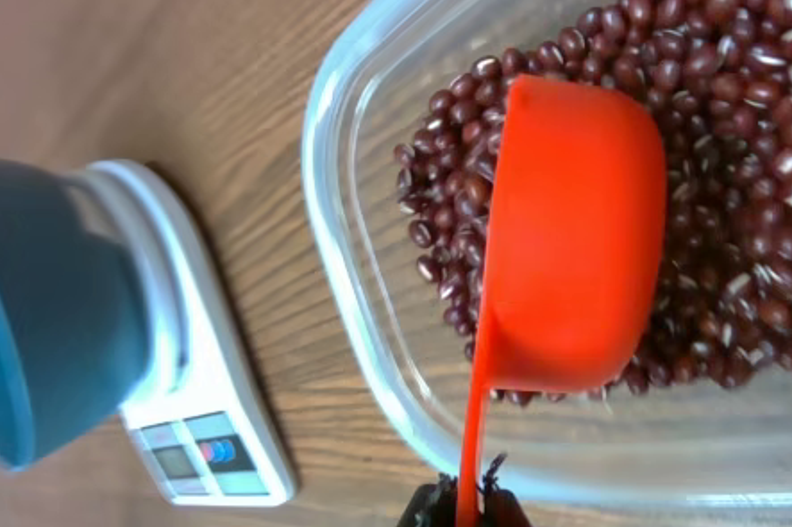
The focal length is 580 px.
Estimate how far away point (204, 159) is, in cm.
30.8
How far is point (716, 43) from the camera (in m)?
0.120
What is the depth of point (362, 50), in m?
0.128
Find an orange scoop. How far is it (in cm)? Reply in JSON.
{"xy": [576, 234], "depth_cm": 9.8}
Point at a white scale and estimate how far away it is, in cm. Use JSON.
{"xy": [193, 413], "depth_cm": 34.0}
